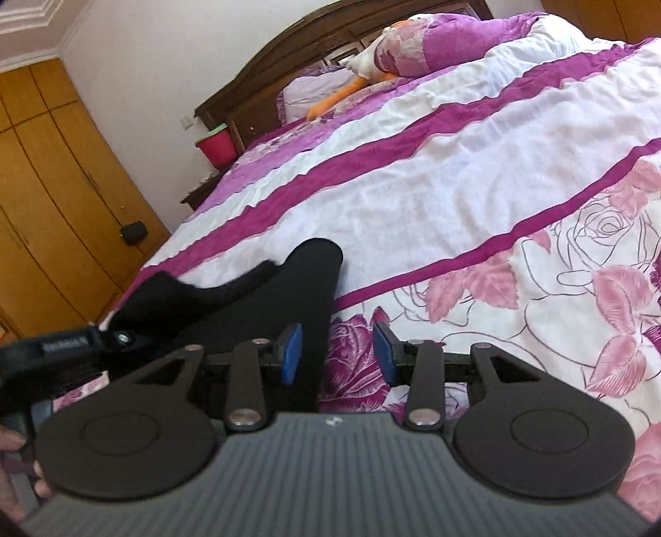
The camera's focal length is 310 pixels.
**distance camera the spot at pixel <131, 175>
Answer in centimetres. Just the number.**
218.5

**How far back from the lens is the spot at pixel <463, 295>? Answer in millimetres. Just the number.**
175

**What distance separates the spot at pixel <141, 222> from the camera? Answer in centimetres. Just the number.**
212.7

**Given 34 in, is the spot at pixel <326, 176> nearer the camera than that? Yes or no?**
yes

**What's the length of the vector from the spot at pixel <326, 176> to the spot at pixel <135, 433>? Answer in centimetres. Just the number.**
46.9

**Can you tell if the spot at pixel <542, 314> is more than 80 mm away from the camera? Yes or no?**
yes

